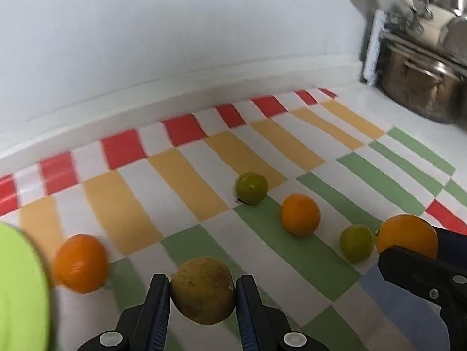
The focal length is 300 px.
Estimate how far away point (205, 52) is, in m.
0.325
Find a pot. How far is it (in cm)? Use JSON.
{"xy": [420, 82], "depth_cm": 39.4}
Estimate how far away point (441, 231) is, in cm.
13.0
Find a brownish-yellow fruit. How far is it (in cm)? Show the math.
Location: (201, 284)
Endpoints: (201, 256), (204, 324)
Size in pixels = √((204 − 201)² + (324 − 256)²) = 68 px
True size ≈ 2.7 cm
Depth = focal length × true size ÷ size in pixels = 300 × 2.7 ÷ 68 = 11.9 cm
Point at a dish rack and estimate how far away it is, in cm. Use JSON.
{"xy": [388, 27], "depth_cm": 42.2}
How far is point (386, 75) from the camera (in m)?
0.463
